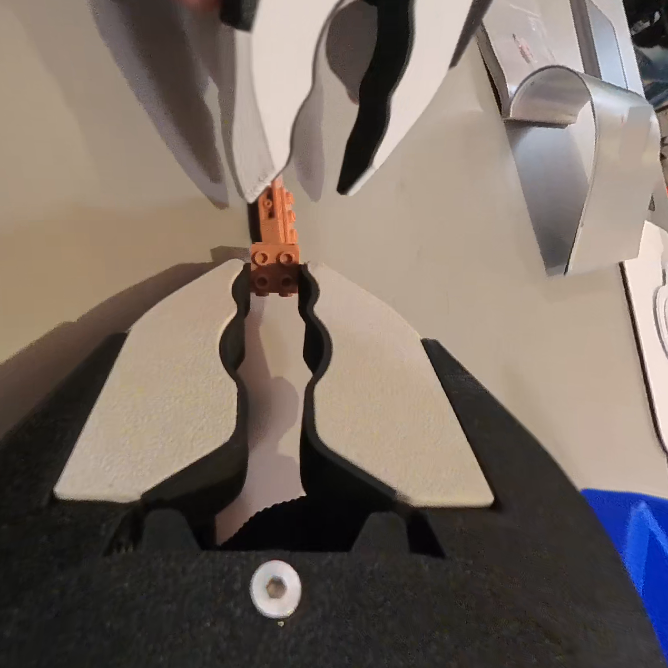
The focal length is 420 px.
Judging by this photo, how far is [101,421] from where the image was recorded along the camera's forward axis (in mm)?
71

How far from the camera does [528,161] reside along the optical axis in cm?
33.7

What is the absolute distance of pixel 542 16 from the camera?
40.6 centimetres

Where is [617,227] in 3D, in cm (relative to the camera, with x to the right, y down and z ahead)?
(21.0, -8.4, 34.9)

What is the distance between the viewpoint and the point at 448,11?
132 mm

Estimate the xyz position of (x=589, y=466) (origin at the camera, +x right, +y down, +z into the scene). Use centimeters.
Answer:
(16.6, 8.5, 32.2)

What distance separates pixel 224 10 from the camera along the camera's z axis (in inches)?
3.92

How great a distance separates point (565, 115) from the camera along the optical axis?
373 millimetres

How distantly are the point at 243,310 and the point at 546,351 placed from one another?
253 mm

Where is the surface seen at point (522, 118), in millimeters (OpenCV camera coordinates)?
(141, -168, 334)

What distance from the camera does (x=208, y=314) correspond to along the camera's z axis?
0.322 feet

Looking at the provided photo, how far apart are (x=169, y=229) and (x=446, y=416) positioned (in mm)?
112

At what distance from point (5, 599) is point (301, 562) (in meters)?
0.036

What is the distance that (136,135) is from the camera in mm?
138

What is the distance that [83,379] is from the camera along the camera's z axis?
7.8cm

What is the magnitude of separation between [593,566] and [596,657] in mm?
11
